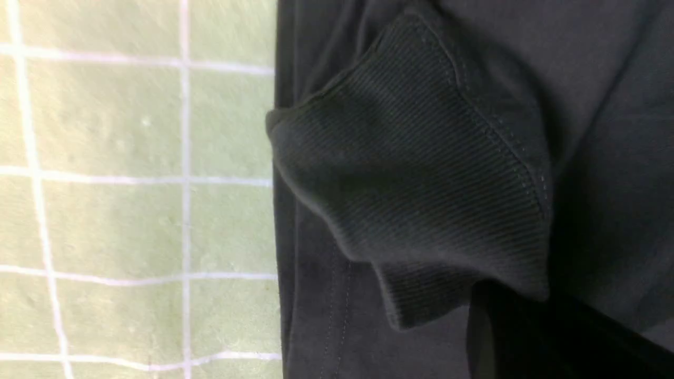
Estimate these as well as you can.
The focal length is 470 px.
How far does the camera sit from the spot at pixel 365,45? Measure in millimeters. 131 millimeters
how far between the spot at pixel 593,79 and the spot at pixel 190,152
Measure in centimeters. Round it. 12 centimeters
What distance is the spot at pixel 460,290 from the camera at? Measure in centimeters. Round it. 12 centimeters
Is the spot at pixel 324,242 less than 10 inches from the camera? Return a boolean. true
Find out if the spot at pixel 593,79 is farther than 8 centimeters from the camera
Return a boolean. true
